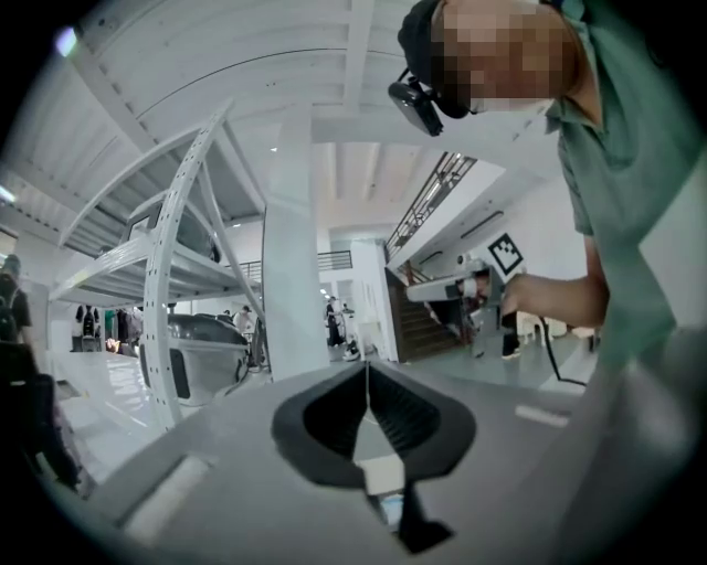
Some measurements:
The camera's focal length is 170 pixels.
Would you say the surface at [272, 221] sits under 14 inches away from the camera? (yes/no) no
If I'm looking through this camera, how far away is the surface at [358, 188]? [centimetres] 620.3 centimetres
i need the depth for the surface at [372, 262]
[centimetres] 297.1 centimetres
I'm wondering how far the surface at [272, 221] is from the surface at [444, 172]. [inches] 144.7 inches
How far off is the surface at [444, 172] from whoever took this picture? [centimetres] 289.0 centimetres
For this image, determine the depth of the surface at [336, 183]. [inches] 226.6 inches
